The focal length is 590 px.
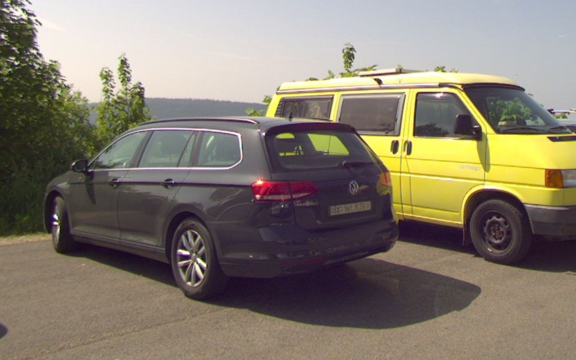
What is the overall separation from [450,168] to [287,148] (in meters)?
2.35

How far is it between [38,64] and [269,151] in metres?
8.41

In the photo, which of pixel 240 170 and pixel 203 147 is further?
pixel 203 147

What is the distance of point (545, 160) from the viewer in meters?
5.56

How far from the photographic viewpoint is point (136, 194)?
564cm

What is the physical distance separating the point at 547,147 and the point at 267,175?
2964 mm

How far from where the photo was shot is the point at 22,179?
31.2 ft

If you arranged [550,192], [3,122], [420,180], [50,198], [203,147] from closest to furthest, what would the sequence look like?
[203,147], [550,192], [420,180], [50,198], [3,122]

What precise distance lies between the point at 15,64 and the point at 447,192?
8097mm

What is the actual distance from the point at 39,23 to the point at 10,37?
0.80 meters

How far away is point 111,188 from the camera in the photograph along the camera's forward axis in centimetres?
605

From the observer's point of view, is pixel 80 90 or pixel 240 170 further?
pixel 80 90

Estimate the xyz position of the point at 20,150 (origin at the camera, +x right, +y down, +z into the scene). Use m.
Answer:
(-5.44, -0.61, 12.27)

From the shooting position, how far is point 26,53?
436 inches

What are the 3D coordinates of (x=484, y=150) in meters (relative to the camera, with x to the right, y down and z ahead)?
(2.05, -0.30, 6.03)

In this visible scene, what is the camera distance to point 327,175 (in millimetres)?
4559

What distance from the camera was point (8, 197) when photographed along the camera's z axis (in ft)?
31.3

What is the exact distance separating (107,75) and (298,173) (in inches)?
451

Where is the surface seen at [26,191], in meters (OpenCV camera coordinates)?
(-4.10, 0.15, 9.56)

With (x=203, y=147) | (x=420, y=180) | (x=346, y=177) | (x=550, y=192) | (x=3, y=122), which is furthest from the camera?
(x=3, y=122)

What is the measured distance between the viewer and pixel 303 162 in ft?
15.0

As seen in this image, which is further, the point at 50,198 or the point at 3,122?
the point at 3,122

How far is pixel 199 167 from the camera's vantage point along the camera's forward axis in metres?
4.99
